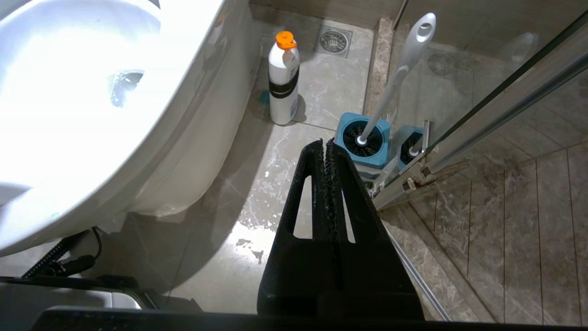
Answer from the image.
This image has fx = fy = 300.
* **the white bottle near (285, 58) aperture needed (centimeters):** 6
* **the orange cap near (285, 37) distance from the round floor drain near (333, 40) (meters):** 0.38
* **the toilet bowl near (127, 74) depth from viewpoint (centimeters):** 53
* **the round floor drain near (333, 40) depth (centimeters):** 83
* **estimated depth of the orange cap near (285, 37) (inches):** 19
